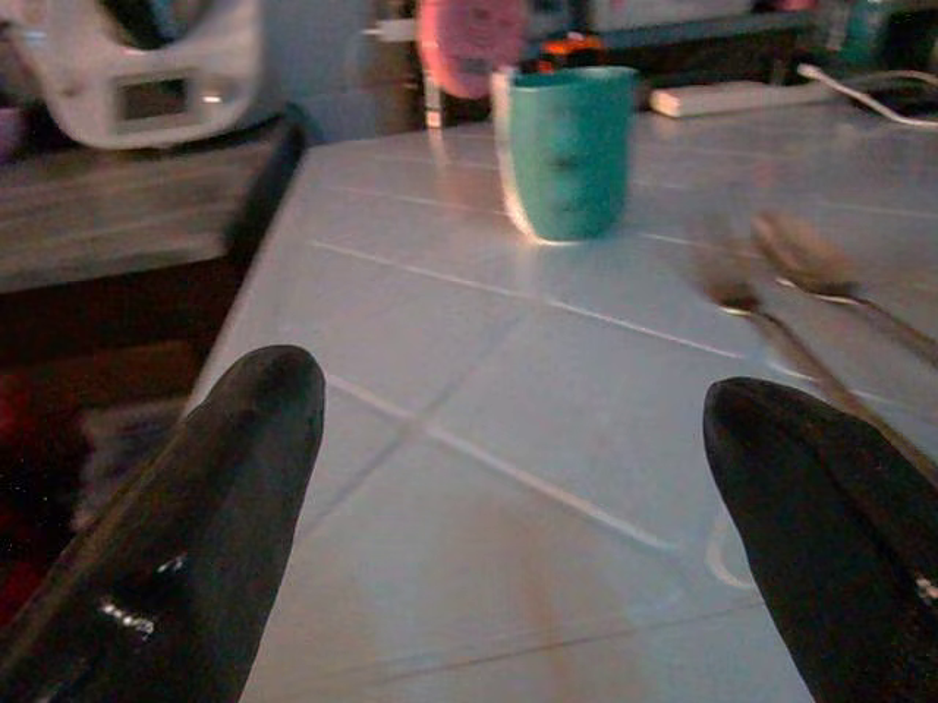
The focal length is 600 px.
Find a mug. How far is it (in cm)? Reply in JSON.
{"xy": [564, 147], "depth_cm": 32.4}
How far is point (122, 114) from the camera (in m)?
0.738
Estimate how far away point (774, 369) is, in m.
0.235
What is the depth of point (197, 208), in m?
0.522
